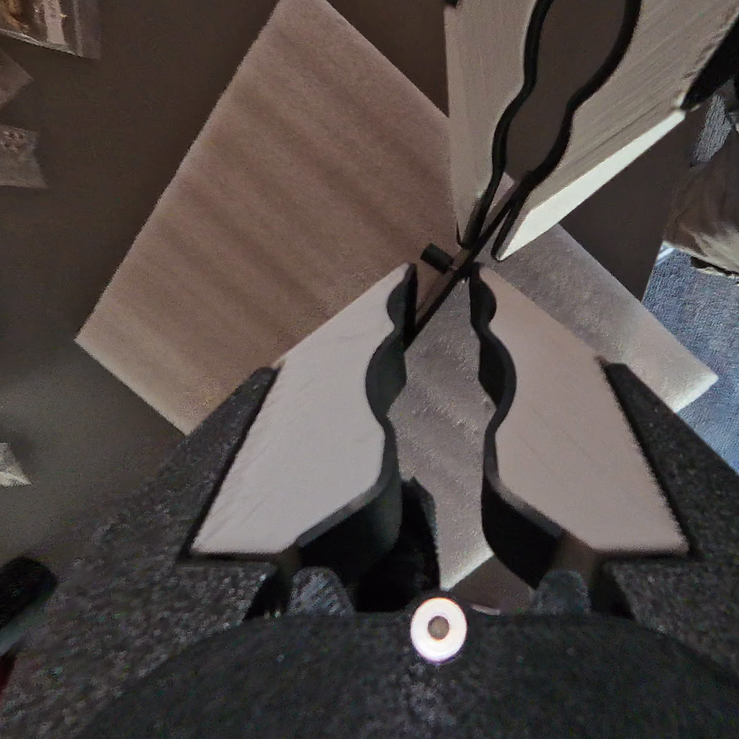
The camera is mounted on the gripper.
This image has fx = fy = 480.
What's the range from the camera to the spot at pixel (403, 46)?
Approx. 231 mm
does the spot at pixel (373, 355) exceed 40 mm in distance from the camera
Yes
How far away does the spot at pixel (126, 271) sit from the point where this was shot?
Approx. 338 mm
Q: distance between the spot at pixel (126, 271) and the spot at pixel (79, 457)?
Approx. 170 mm
